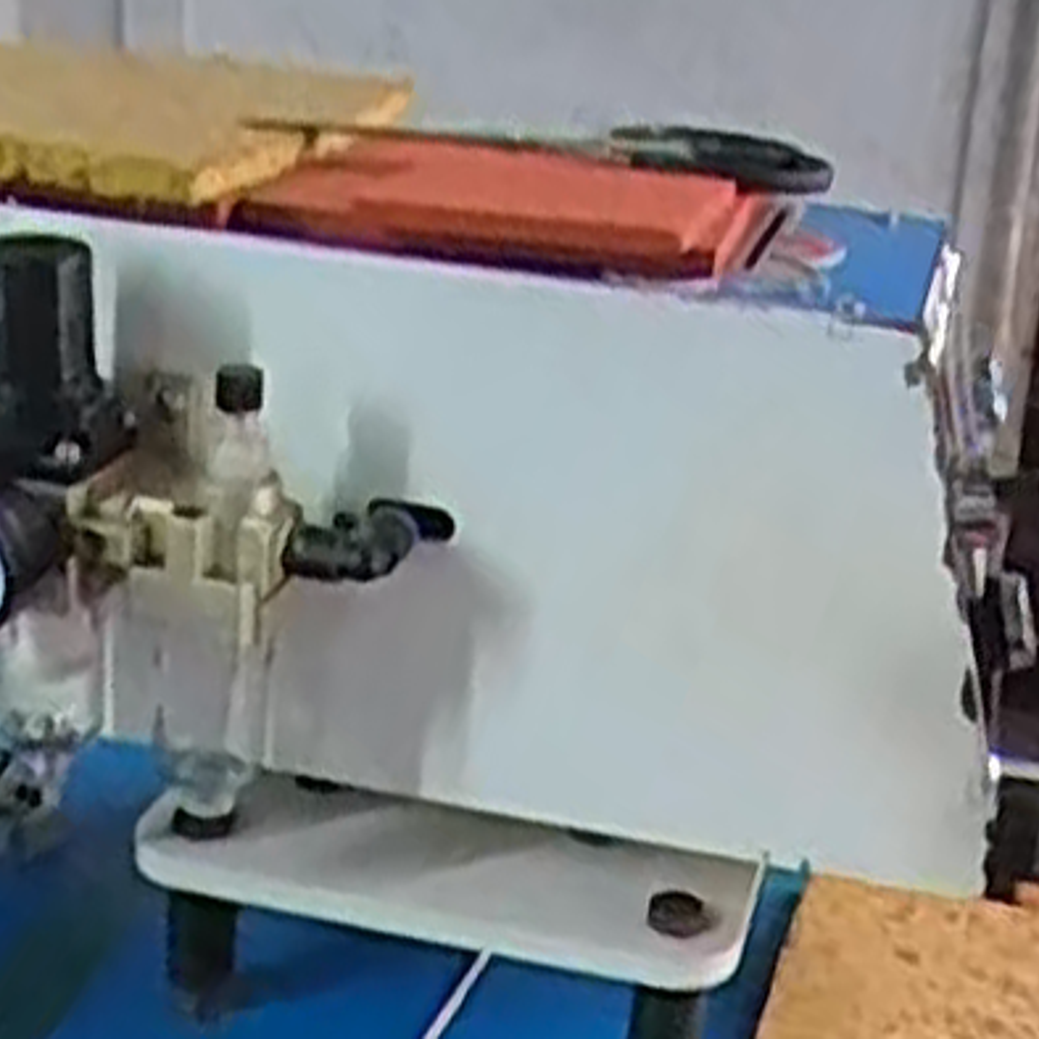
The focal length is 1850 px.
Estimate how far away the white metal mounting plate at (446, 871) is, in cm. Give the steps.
Endpoints: (136, 823), (745, 935)
True span ≈ 18.2 cm
Apparent span = √((745 - 136)² + (935 - 823)²) = 619 px
Distance = focal length × true span / apparent span = 1850 × 18.2 / 619 = 54.4 cm
